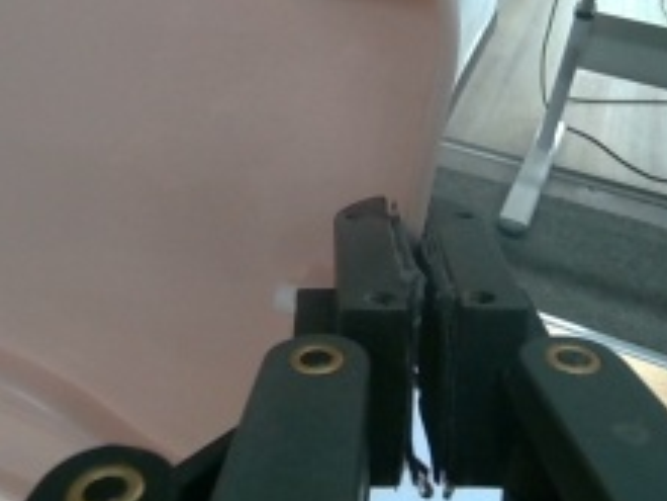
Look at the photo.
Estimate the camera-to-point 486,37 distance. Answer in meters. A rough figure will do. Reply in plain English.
Roughly 2.2 m.
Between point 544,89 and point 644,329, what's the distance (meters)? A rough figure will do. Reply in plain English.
~0.9 m
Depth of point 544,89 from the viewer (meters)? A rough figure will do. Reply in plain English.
About 2.0 m.
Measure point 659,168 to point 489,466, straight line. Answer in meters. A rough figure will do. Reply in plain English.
About 1.8 m, straight-line.
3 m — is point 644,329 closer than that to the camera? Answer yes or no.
yes
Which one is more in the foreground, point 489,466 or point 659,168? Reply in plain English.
Point 489,466, I think.
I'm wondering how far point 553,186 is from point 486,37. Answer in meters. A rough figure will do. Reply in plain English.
I'd say 0.8 m.
